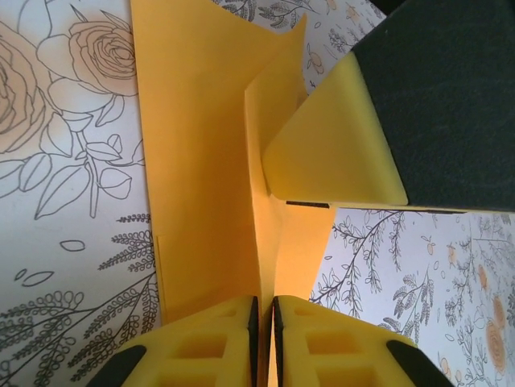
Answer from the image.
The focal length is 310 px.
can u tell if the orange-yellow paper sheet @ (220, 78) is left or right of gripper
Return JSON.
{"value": "left"}
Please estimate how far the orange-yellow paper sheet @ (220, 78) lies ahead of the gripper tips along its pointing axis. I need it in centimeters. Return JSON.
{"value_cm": 6}
